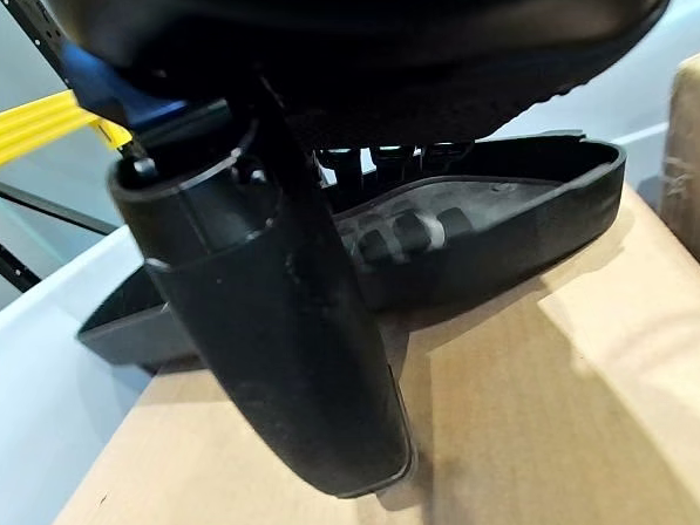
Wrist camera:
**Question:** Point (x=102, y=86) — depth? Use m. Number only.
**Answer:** 0.052

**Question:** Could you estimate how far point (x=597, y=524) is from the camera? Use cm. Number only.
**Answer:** 7.8

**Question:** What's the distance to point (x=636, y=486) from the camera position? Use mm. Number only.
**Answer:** 80

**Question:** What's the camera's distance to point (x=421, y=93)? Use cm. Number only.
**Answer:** 6.3

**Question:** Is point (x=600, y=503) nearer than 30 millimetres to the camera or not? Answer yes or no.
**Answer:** No

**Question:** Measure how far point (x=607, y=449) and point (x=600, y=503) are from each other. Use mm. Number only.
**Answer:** 14

